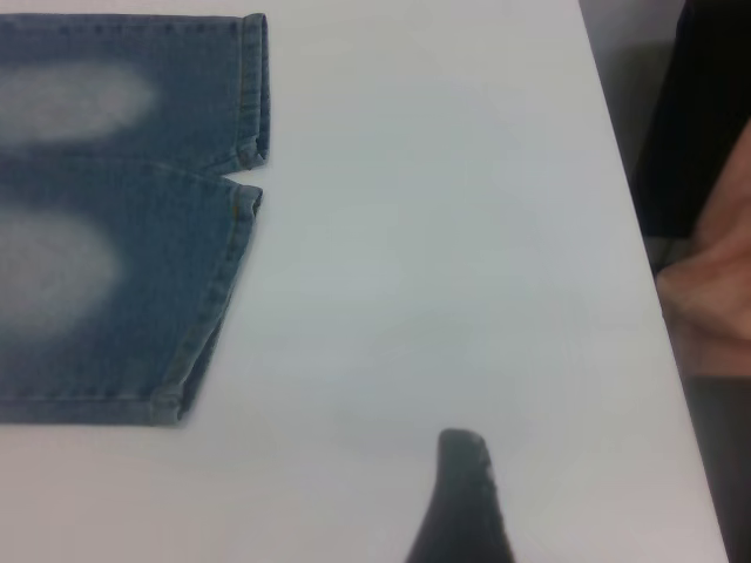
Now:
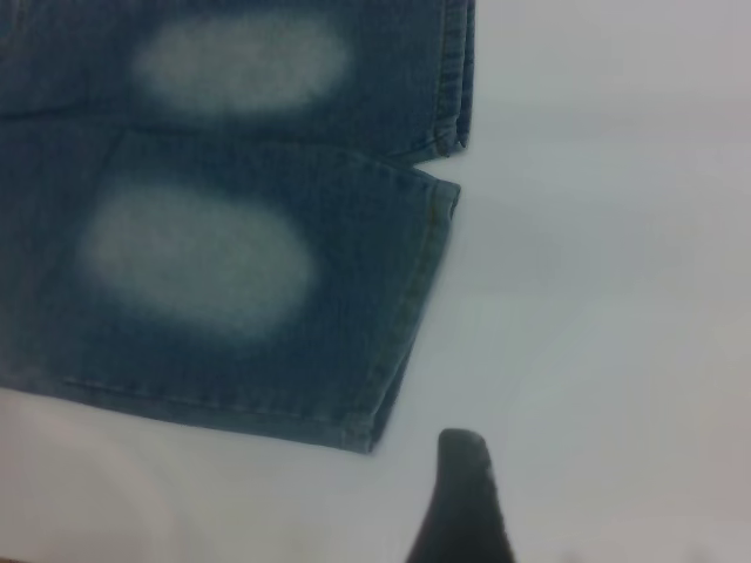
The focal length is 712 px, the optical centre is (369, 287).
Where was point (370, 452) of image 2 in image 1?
[179, 421]
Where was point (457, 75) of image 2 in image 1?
[255, 106]
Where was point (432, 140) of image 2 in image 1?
[234, 154]
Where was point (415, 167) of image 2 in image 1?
[221, 176]
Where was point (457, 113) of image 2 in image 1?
[256, 133]
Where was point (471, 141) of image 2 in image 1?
[271, 156]
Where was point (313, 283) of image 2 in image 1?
[120, 277]
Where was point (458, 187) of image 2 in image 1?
[260, 189]
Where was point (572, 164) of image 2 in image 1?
[357, 169]
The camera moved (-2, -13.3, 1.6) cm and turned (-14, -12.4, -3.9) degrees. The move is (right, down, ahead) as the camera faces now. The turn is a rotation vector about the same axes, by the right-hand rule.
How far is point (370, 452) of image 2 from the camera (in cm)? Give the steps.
Same point in image 1: (179, 421)
Lens distortion: small
With the camera's turn undone = (179, 421) rotated by (14, 12.4, 3.9) degrees = (337, 236)
Disparity in y = 236 - 452 = -216 px
Pixels from centre = 236 - 287 = -51 px
Depth = (focal length * move down - pixels from centre * move ahead) / disparity = (712 * (-13.3) - (-51) * 1.6) / (-216) = (-9469.6 - (-81.6)) / (-216) = -9388 / (-216) = 43.5 cm
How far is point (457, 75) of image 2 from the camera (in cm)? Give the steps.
Same point in image 1: (255, 106)
Lens distortion: small
With the camera's turn undone = (255, 106) rotated by (14, 12.4, 3.9) degrees = (427, -96)
Disparity in y = -96 - 75 = -171 px
Pixels from centre = -96 - 287 = -383 px
Depth = (focal length * move down - pixels from centre * move ahead) / disparity = (712 * (-13.3) - (-383) * 1.6) / (-171) = (-9469.6 - (-612.8)) / (-171) = -8856.8 / (-171) = 51.8 cm
